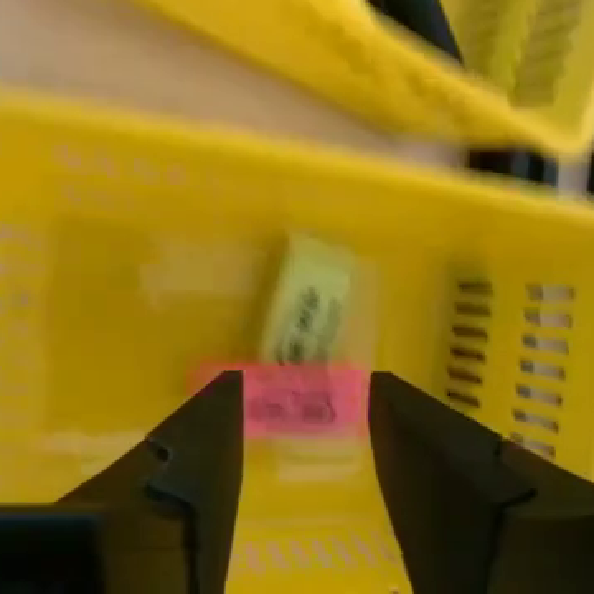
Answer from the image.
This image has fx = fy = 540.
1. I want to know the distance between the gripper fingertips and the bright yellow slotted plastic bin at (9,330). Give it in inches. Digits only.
2.7
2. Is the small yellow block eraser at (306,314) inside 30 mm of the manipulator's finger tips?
No.
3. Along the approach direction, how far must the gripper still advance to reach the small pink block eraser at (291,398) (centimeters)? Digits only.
3.1
